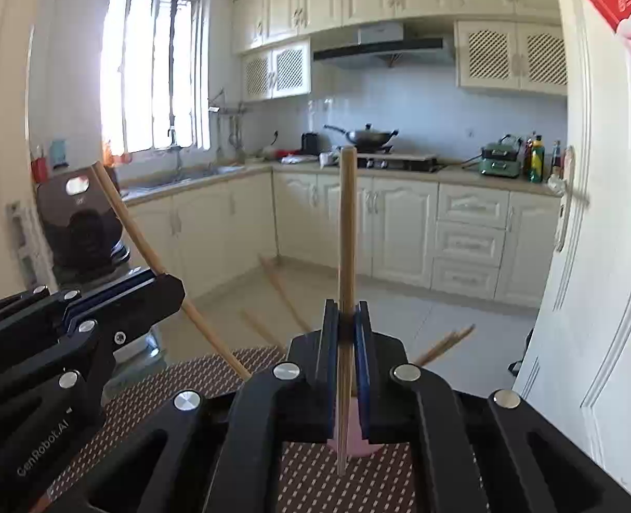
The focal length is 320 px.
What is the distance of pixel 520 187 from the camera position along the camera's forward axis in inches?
52.79

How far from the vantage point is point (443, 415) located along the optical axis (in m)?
0.062

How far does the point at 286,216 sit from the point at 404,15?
1560 millimetres

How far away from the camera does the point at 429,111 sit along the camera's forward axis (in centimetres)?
189.7

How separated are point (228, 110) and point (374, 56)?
1284 millimetres

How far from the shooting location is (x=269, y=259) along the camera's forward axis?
236.3cm

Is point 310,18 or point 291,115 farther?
point 291,115

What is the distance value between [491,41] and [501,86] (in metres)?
0.278

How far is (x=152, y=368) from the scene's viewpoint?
3.208ft

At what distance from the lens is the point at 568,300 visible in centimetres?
51.5

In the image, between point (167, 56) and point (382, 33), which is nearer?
point (382, 33)

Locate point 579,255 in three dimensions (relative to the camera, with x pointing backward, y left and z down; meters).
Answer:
(-0.480, -0.517, 0.011)

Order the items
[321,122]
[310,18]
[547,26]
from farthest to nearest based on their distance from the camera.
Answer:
[321,122], [310,18], [547,26]

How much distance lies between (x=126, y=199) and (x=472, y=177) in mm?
1794

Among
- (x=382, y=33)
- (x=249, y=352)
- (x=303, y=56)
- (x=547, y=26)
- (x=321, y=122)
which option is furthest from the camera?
(x=321, y=122)

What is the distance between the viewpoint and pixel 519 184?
1351mm

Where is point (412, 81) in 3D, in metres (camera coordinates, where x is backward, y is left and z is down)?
(-1.877, -0.645, -1.177)

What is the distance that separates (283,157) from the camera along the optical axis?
241.3cm

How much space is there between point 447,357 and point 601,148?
1185mm

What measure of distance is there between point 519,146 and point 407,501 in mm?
1996

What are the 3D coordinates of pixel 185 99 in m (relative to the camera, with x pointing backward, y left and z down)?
(-2.149, 1.038, -1.194)

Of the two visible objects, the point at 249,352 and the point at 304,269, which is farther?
the point at 304,269

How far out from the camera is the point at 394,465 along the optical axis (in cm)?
28.9
